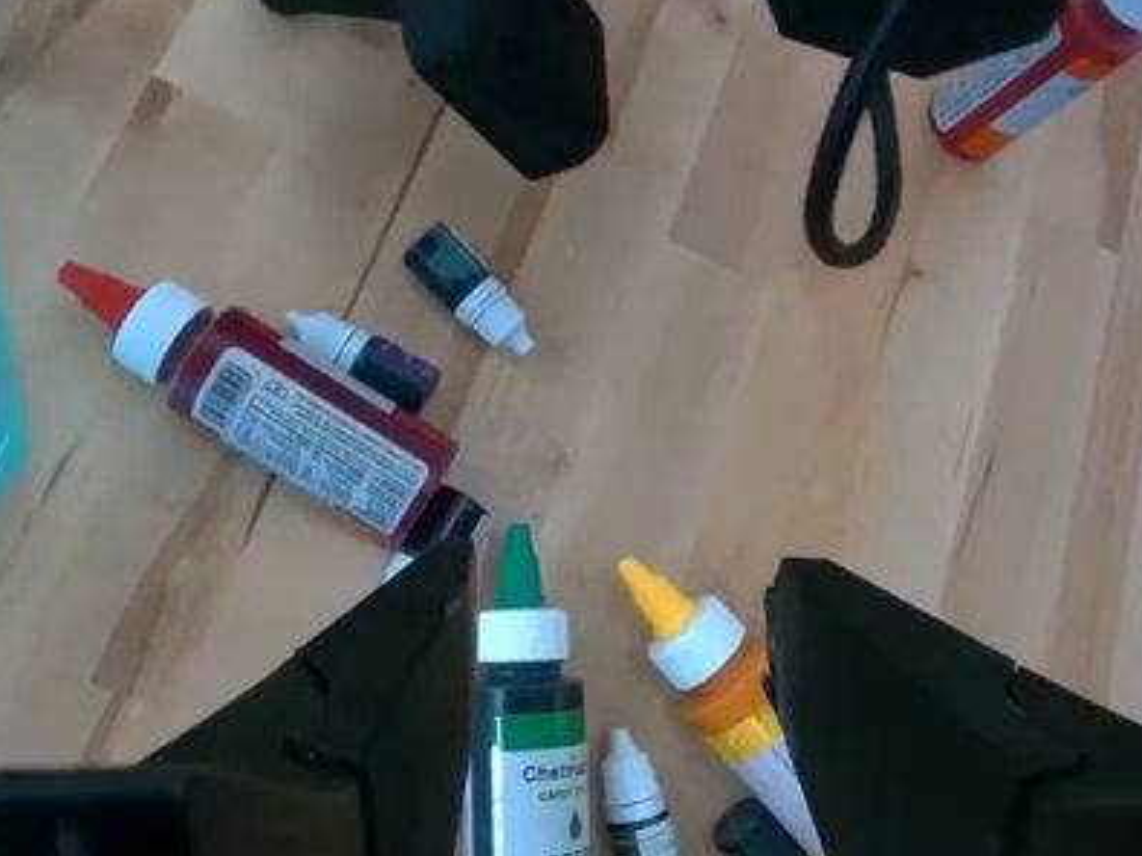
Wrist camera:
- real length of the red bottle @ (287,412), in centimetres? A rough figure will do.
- 12 centimetres
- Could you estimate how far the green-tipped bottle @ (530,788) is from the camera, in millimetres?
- 246 millimetres
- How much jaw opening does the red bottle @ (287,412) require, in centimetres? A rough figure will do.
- 3 centimetres
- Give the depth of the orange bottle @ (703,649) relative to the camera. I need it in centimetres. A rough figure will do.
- 27 centimetres
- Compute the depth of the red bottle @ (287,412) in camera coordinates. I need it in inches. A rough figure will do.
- 10 inches
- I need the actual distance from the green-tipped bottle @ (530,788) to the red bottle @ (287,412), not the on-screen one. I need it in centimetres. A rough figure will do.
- 12 centimetres
